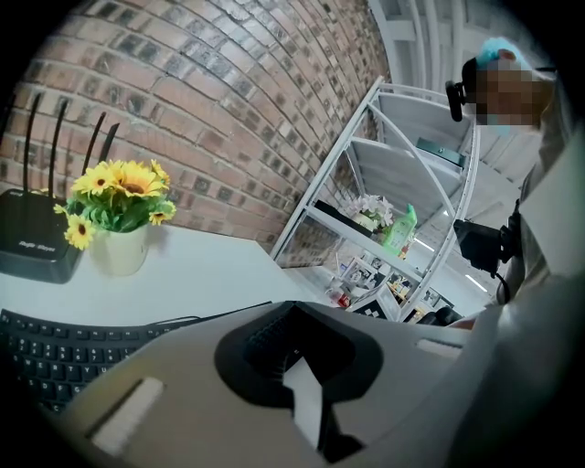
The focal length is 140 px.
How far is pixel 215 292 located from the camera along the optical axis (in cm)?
25.1

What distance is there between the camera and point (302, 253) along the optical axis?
3.307ft

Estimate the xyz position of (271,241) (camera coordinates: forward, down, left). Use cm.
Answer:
(70.3, 4.8, 9.9)

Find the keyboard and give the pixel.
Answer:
(46, 352)

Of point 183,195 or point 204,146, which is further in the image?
point 183,195

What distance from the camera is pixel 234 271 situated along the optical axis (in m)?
0.349

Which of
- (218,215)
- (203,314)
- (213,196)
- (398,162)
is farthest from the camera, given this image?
(398,162)

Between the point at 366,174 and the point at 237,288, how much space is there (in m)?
0.992

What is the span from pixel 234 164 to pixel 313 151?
36.3cm

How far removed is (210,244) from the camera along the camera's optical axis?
38.9cm

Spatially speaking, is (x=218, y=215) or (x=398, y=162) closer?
(x=218, y=215)

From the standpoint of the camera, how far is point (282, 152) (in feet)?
1.551

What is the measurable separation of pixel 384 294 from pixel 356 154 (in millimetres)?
783

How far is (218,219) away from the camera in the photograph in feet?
1.466

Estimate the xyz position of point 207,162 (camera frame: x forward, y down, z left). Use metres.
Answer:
(0.327, -0.197, 0.235)

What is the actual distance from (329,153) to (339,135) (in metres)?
0.119

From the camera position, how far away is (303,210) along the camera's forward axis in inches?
25.43

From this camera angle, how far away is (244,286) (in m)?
0.319
